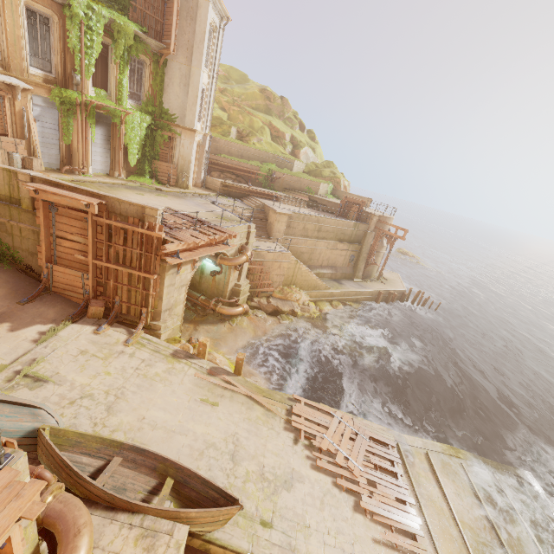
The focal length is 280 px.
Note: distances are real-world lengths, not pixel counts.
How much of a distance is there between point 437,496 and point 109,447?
41.2ft

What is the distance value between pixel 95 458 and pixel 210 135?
936 inches

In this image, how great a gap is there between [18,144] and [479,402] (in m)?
33.1

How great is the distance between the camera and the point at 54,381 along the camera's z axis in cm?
902

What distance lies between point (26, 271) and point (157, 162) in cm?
1285

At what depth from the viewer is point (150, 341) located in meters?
12.1

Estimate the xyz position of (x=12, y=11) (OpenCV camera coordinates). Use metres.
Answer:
(-12.72, -12.77, 13.33)

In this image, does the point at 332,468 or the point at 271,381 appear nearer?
the point at 332,468

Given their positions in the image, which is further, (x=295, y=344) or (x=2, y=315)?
(x=295, y=344)

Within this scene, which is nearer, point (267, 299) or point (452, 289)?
point (267, 299)

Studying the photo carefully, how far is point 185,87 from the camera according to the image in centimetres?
2019

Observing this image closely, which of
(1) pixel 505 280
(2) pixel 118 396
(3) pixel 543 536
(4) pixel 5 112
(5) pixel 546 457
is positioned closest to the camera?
(2) pixel 118 396

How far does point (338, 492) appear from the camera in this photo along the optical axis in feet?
32.4

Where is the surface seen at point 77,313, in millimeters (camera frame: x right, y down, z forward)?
(-8402, 1549, 11664)

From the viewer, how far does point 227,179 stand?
2658 cm

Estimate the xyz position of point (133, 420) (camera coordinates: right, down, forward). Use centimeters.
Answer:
(-469, 469, 907)

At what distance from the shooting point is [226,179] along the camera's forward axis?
26547mm

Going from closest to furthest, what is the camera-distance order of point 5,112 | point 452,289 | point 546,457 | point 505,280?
point 5,112 < point 546,457 < point 452,289 < point 505,280

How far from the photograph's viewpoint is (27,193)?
11.2 meters

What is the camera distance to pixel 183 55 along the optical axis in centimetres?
1941

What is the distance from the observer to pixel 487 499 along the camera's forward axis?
11.9 meters

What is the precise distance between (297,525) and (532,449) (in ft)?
56.0

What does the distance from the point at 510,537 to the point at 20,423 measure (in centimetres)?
1713
